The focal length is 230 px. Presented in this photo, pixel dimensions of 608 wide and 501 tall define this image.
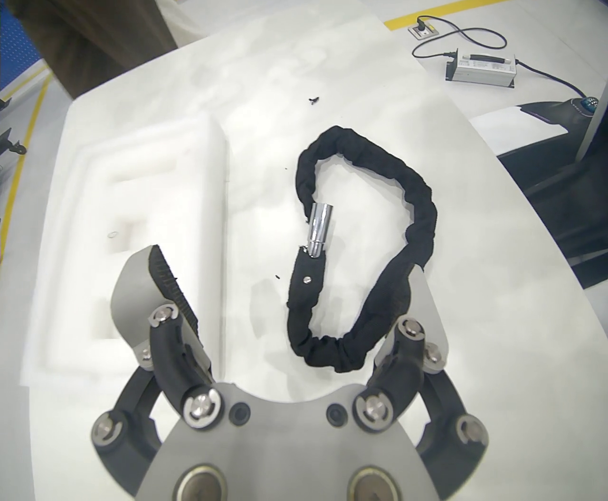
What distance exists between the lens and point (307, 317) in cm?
18.8

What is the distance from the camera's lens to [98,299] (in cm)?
22.2

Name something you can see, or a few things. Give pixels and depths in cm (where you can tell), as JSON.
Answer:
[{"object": "silver cylinder", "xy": [318, 227], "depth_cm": 19.5}, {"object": "chain", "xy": [414, 205]}]

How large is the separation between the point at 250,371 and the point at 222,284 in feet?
0.290

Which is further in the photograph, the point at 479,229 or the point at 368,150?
the point at 368,150

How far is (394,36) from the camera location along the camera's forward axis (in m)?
0.317

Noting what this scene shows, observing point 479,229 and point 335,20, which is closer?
point 479,229

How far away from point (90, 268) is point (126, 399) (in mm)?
237

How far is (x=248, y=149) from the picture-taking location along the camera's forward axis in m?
0.293

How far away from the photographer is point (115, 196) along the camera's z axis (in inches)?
10.36

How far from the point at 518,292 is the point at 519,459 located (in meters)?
0.127

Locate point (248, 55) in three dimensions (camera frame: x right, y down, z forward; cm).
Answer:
(-7.0, -32.8, 35.9)

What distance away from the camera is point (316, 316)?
20.7 centimetres

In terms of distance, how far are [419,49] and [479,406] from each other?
149.6 cm

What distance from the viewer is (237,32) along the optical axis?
1.274 feet

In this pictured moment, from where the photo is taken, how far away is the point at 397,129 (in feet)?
0.858

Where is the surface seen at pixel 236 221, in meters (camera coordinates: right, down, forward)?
(-0.062, -0.037, 0.260)

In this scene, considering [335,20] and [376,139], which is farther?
[335,20]
